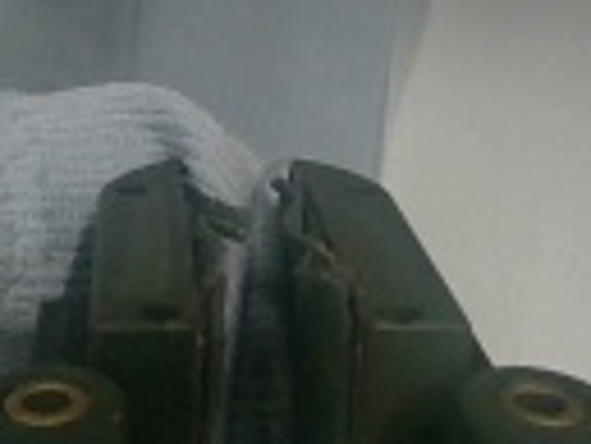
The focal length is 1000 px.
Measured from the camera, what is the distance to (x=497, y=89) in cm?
22.9

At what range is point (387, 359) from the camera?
8.0 centimetres

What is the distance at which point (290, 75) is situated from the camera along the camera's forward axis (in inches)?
8.63

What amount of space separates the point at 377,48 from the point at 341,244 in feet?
0.460

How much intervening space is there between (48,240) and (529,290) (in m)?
0.123

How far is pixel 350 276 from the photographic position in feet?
0.287

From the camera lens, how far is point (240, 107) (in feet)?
0.704

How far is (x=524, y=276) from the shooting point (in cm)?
21.6

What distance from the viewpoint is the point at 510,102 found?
228 mm

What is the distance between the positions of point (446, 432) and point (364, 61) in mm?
156

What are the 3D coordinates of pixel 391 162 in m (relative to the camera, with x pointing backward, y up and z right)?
(-0.222, 0.013, 0.020)

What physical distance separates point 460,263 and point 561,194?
1.05 inches

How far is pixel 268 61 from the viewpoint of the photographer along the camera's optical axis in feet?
0.719

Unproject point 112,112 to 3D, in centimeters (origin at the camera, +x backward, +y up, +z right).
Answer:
(-13.1, 1.5, -2.5)

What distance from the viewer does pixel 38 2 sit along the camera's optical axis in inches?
8.60

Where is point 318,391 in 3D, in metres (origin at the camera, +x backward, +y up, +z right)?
(-0.088, -0.015, 0.002)
